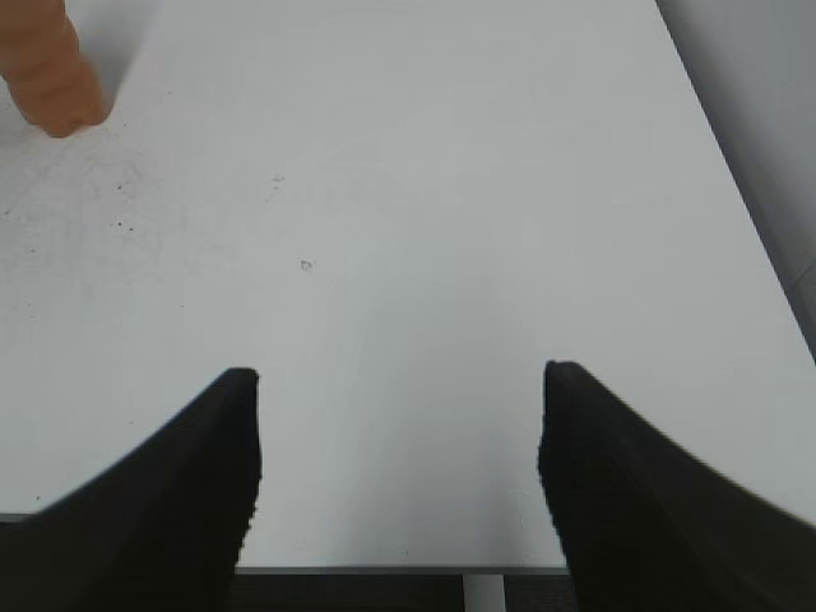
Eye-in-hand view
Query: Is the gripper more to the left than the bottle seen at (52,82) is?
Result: no
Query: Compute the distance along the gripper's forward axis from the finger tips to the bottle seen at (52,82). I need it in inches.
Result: 14.0 inches
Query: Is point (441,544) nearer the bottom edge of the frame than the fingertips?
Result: yes
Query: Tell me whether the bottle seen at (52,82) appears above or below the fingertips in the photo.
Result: above
